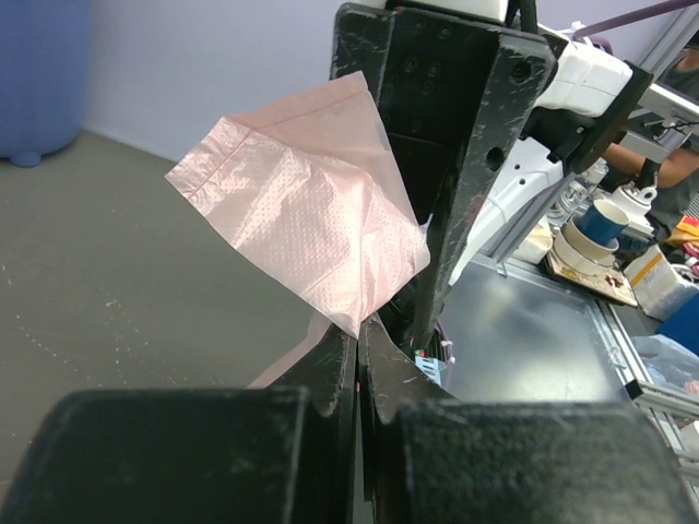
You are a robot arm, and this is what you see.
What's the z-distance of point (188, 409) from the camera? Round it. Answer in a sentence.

The distance between the lens and point (188, 409) is 3 centimeters.

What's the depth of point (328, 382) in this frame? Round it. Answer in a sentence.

From the viewpoint of this photo, point (328, 382) is 8 centimeters away.

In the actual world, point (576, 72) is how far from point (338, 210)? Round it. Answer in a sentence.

Point (576, 72) and point (338, 210) sit about 34 centimeters from each other.

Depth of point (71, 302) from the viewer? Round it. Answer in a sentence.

The depth of point (71, 302) is 49 centimeters.

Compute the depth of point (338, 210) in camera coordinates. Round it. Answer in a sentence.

The estimated depth of point (338, 210) from the camera is 12 centimeters.

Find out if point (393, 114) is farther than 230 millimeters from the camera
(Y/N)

N.

